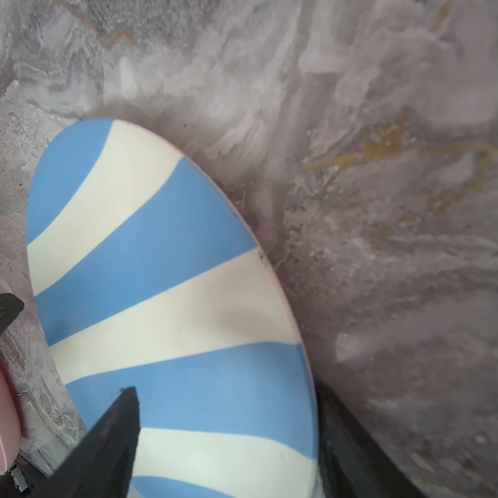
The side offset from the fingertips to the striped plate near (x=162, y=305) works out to 27 millimeters left.
